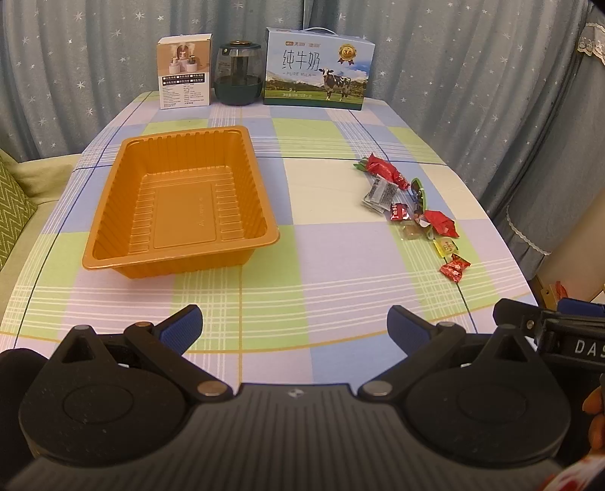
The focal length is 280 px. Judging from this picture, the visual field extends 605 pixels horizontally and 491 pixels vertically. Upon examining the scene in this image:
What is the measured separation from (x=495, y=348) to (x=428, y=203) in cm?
45.4

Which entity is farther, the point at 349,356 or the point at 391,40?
the point at 391,40

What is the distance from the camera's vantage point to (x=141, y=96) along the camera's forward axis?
2.279 feet

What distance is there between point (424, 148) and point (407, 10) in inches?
21.07

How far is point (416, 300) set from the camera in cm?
32.9

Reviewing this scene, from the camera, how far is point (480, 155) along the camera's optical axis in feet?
3.538

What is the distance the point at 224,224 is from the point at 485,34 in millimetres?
1202

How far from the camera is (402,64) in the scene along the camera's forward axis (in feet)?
2.657

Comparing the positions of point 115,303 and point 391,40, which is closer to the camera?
point 115,303

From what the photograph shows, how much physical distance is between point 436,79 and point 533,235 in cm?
90.2

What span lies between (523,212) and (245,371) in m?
1.460

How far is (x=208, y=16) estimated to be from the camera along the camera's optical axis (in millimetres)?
634

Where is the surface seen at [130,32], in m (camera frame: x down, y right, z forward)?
(-0.658, -0.525, 0.597)

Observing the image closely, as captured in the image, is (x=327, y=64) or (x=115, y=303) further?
(x=327, y=64)

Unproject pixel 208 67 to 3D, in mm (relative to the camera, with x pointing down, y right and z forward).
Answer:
(-424, -214, 578)

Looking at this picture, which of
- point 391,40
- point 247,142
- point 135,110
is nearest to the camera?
point 247,142

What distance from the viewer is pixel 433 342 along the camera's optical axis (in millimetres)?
78

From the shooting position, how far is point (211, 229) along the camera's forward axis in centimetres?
36.9

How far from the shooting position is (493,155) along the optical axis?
103.7 centimetres

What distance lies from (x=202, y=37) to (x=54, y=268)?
595 mm

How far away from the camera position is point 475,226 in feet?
1.459

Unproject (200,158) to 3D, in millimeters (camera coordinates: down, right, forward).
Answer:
(-138, -163, 450)

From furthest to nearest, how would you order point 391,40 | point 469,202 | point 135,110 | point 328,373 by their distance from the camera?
1. point 391,40
2. point 135,110
3. point 469,202
4. point 328,373
